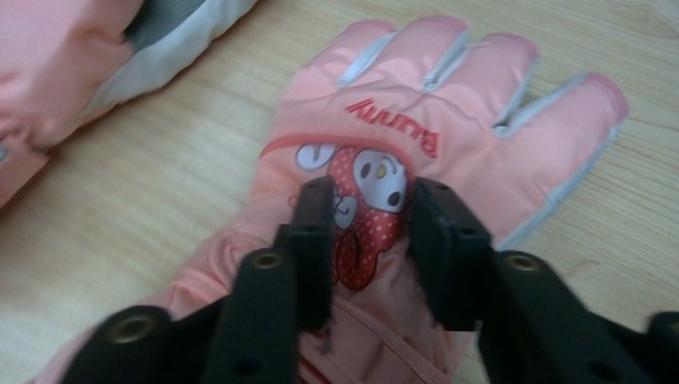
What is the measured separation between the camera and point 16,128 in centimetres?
10.4

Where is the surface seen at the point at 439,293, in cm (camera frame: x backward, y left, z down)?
(-7.7, -2.2, 2.3)

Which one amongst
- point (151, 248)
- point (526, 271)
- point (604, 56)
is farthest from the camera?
point (604, 56)

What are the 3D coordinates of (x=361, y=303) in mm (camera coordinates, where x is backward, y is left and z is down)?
(-92, -6, 30)

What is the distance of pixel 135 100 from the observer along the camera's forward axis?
143 millimetres

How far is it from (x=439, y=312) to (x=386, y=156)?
0.157 feet

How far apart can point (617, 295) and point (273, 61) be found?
6.94 inches

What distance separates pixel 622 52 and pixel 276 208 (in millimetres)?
212

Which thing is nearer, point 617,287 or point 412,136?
point 412,136

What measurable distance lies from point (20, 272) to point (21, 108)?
0.06m

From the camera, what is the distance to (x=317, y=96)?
0.13m

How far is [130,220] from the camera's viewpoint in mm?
126

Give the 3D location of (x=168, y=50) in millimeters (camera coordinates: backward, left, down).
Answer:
(-132, 65, -54)

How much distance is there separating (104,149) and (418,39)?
0.13m

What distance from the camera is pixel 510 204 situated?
0.11m

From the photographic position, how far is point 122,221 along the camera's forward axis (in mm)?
125

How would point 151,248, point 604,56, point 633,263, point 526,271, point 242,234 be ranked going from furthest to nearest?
point 604,56 → point 633,263 → point 151,248 → point 242,234 → point 526,271

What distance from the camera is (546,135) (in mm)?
118

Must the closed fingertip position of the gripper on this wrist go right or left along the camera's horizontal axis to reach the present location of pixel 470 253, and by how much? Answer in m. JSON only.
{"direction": "right", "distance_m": 0.019}

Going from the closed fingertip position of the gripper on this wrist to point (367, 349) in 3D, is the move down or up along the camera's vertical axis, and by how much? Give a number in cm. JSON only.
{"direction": "down", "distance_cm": 3.1}

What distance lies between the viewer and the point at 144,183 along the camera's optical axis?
0.13m

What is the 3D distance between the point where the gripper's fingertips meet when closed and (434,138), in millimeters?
33

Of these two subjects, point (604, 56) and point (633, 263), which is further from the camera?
point (604, 56)

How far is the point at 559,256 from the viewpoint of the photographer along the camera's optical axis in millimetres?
142

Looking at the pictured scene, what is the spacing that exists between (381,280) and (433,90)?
0.07 metres

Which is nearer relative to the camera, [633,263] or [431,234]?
[431,234]

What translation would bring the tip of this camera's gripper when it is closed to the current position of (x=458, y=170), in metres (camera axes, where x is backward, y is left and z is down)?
(-0.001, -0.030, -0.013)
